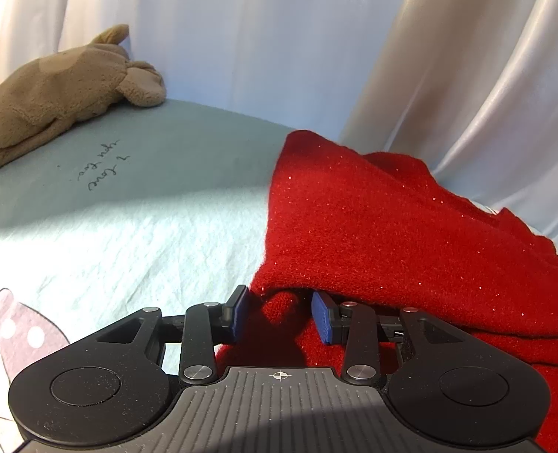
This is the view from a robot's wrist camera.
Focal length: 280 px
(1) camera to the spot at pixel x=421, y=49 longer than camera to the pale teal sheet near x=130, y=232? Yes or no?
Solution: yes
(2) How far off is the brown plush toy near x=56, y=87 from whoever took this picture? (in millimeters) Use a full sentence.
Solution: From where the picture was taken, the brown plush toy near x=56, y=87 is about 222 millimeters away.
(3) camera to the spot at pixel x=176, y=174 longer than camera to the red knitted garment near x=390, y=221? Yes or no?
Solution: yes
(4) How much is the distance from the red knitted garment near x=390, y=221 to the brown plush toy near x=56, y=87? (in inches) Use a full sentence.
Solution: The red knitted garment near x=390, y=221 and the brown plush toy near x=56, y=87 are 15.2 inches apart.
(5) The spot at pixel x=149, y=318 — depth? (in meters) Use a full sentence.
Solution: The depth of the spot at pixel x=149, y=318 is 0.086 meters.
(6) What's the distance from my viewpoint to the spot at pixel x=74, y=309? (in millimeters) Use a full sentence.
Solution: The spot at pixel x=74, y=309 lies at roughly 136 millimeters from the camera.
